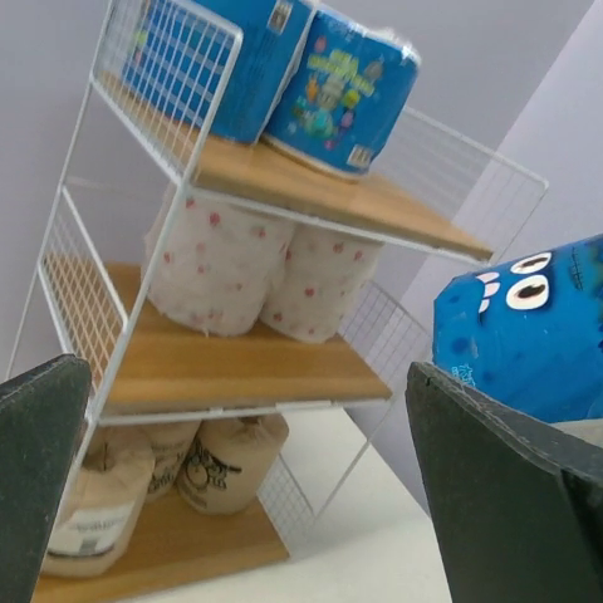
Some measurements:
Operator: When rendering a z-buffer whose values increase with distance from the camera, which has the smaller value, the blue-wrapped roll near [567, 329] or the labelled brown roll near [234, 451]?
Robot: the blue-wrapped roll
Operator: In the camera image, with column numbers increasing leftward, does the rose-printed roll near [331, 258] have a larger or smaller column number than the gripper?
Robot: smaller
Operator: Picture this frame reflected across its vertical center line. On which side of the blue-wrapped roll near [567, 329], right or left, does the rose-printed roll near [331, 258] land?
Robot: right
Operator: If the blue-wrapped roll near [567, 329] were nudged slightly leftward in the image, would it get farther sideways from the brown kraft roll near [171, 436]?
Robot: no
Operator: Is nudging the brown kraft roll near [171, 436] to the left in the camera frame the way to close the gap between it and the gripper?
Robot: no
